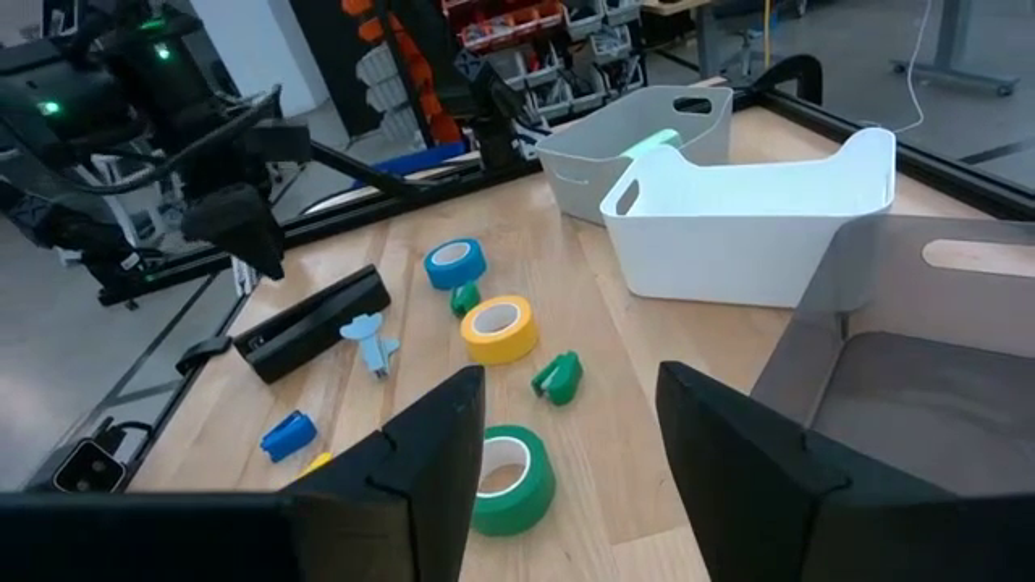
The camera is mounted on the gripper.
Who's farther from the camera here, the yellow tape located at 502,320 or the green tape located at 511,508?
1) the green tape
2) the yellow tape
2
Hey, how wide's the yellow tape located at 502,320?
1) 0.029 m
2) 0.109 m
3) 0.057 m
3
